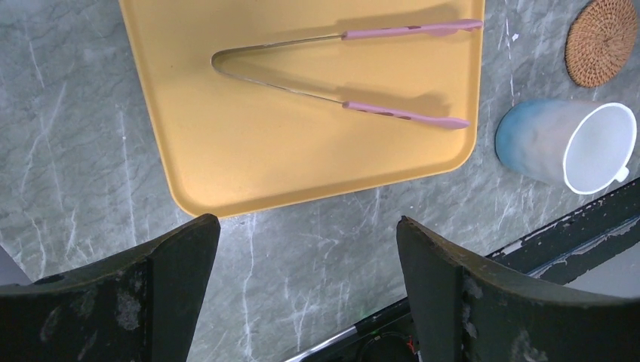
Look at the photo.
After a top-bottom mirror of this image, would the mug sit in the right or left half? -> right
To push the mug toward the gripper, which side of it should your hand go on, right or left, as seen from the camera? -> right
